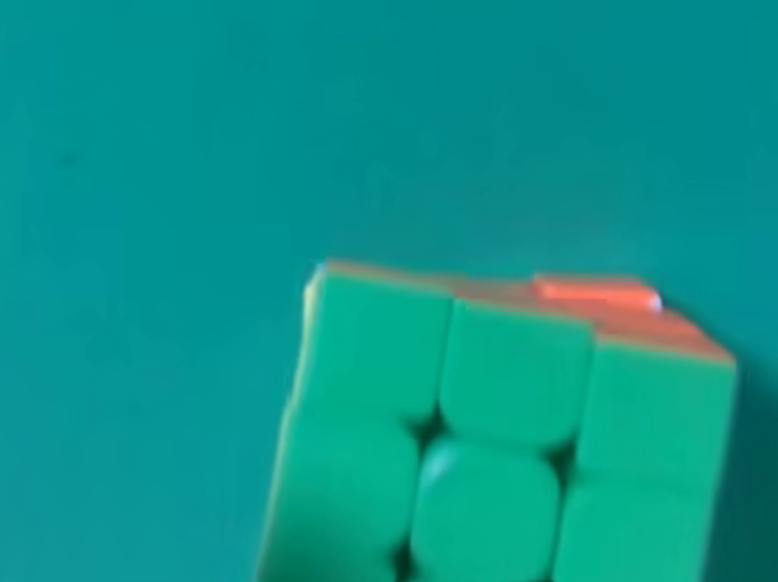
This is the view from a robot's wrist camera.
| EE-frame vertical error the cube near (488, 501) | Down 35 millimetres |
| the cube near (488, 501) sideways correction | Right 19 millimetres |
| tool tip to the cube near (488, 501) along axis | 37 millimetres |
